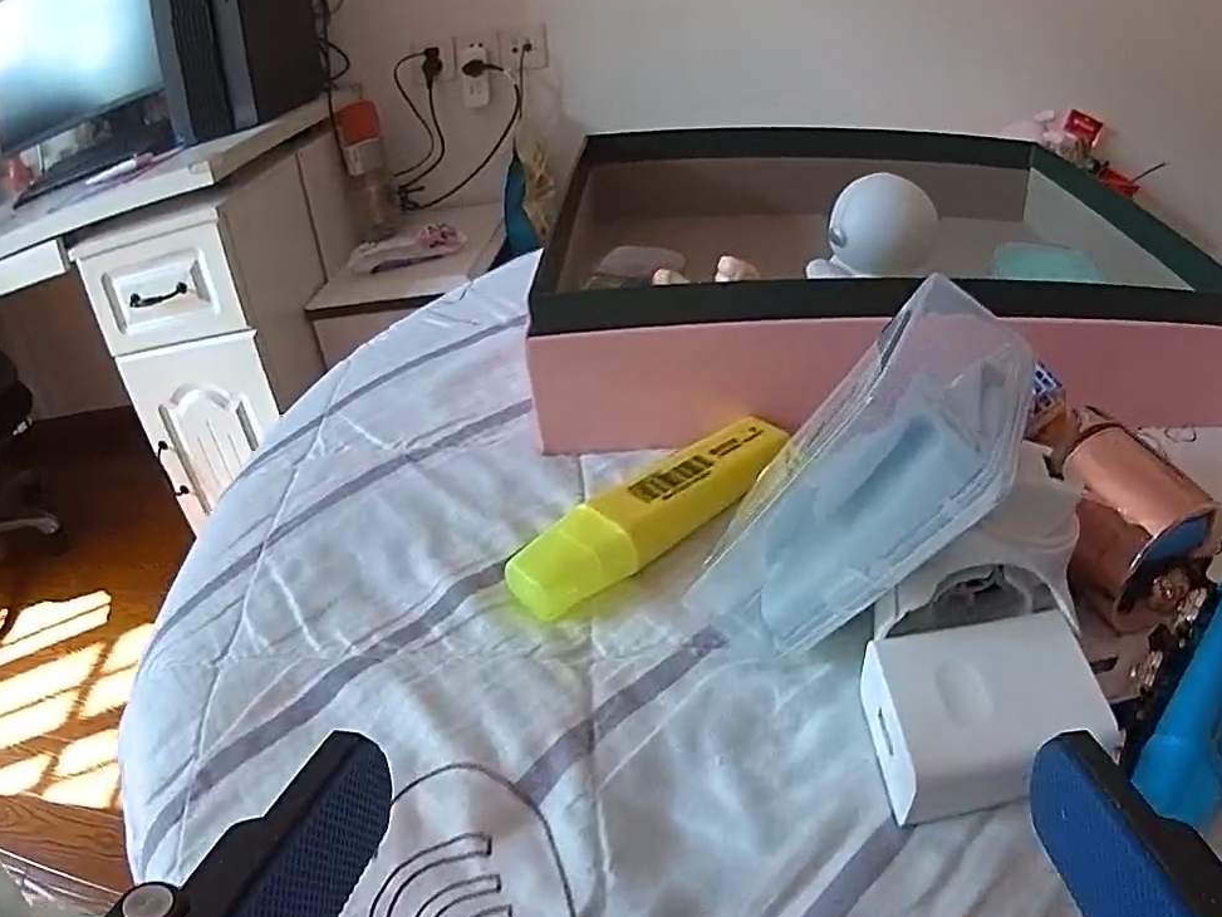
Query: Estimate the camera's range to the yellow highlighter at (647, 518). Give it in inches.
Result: Estimated at 8.5in.
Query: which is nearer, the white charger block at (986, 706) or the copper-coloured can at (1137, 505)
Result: That's the white charger block.
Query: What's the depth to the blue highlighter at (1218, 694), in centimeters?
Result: 14.7cm.
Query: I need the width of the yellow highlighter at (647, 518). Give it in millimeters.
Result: Best guess: 25mm.
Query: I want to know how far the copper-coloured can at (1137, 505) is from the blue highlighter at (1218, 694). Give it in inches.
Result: It's about 2.2in.
